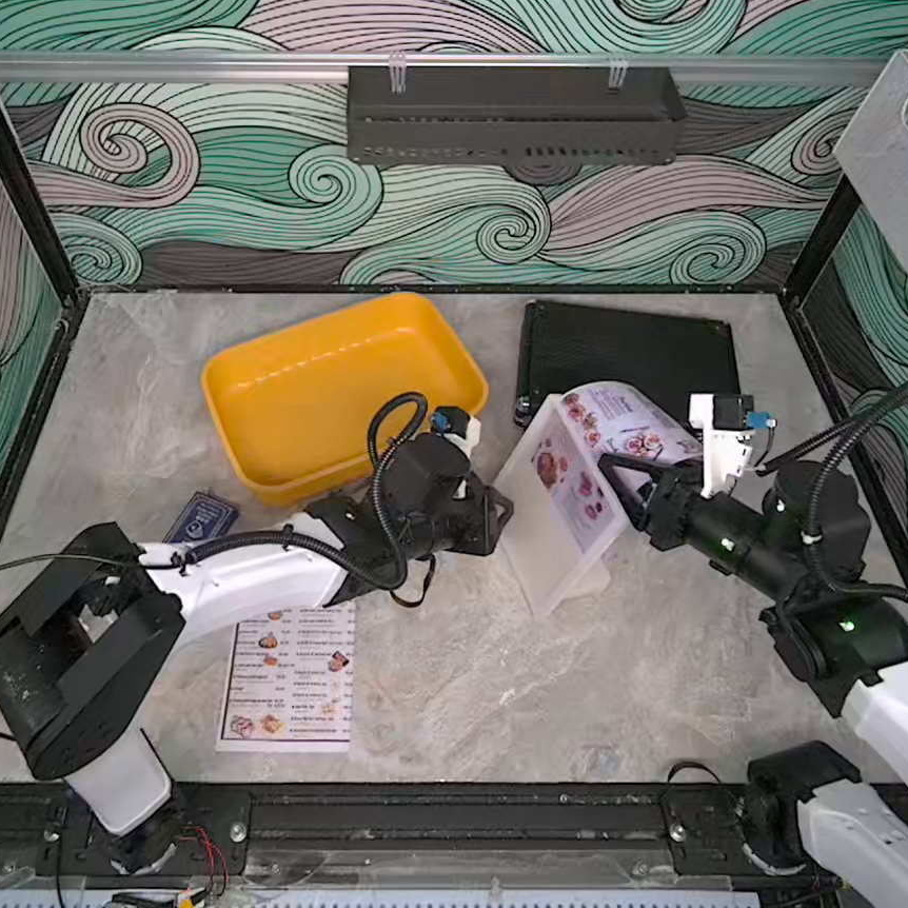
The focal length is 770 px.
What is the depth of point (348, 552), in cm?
61.4
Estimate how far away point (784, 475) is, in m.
0.59
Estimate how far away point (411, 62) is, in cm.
96.1
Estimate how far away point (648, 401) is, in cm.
82.5
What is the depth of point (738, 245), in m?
1.23
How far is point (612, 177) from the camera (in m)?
1.13
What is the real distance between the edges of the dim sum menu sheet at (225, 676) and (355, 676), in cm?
14.4
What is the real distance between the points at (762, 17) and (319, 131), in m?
0.58
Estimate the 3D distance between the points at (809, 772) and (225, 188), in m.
0.99
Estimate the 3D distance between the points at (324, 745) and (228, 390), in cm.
48.5
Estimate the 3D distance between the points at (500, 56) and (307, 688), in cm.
79.1
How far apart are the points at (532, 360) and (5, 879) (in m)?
0.81
